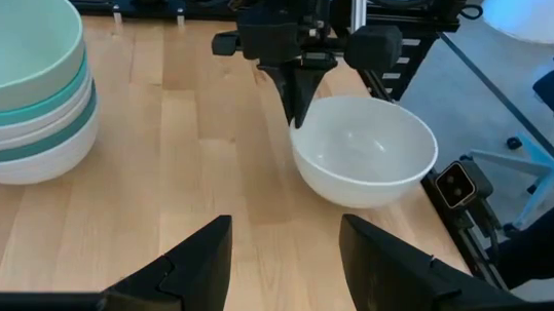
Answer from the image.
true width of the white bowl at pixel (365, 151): 146 mm
